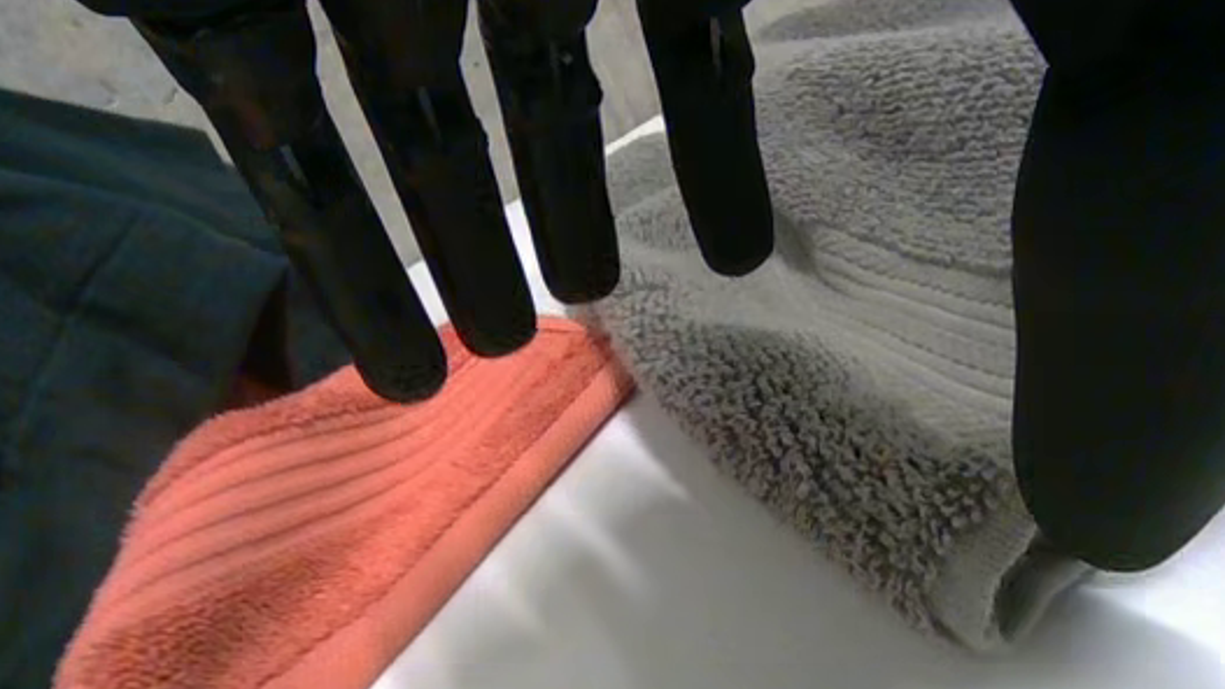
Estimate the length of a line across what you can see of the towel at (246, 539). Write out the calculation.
Real size ≈ 6.9 cm
Edges: (163, 464), (386, 665)
Size in pixels = √((386 - 163)² + (665 - 464)²) = 300 px
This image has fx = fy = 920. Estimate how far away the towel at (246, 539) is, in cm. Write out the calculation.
Distance = focal length × real size / size in pixels = 920 × 6.9 / 300 = 21.2 cm
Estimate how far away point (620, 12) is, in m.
0.628
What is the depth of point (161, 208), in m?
0.241
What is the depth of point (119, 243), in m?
0.233
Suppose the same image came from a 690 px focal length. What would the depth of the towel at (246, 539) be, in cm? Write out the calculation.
Distance = focal length × real size / size in pixels = 690 × 6.9 / 300 = 15.9 cm
